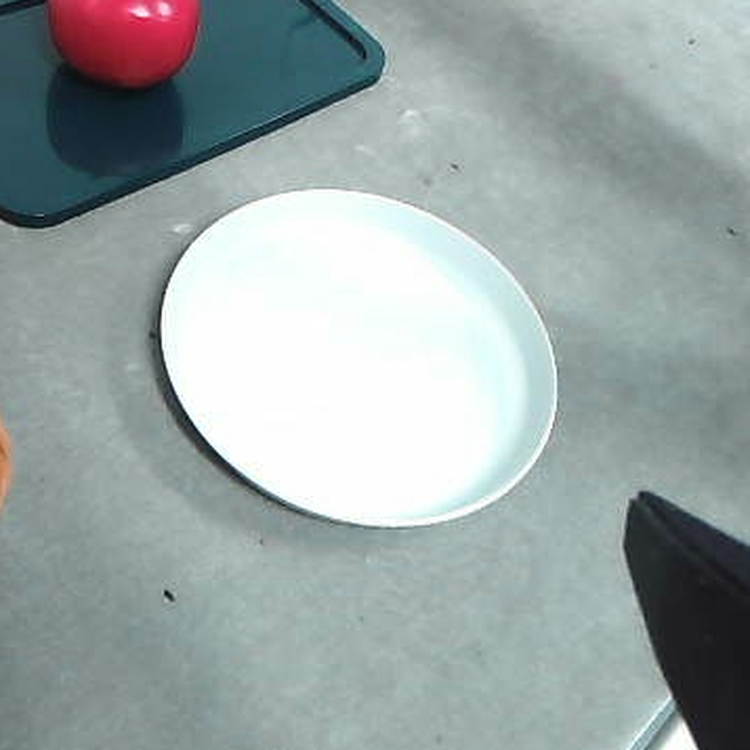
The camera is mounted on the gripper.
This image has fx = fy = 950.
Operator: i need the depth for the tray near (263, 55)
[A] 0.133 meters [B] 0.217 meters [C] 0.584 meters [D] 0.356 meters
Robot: [C]
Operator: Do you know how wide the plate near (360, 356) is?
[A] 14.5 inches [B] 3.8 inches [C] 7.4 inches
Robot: [C]
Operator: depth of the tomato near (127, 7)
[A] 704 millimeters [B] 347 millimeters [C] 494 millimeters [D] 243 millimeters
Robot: [C]
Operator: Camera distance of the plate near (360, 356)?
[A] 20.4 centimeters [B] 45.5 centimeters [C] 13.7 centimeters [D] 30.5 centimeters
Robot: [B]
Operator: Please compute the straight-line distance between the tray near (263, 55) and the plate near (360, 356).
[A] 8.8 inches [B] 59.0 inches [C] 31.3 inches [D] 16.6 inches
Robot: [A]
